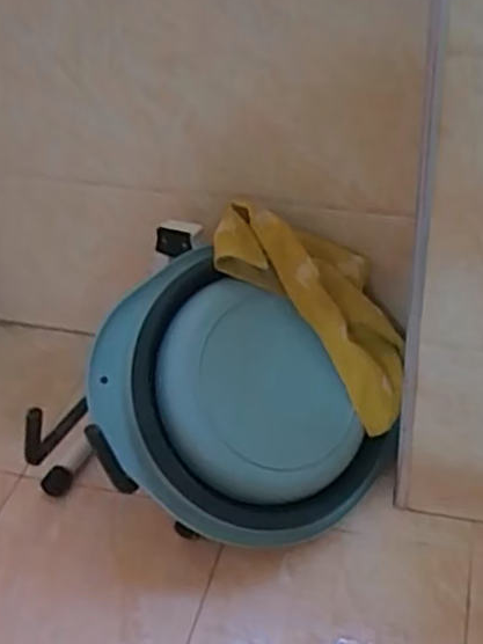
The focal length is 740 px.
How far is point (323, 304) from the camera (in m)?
0.873
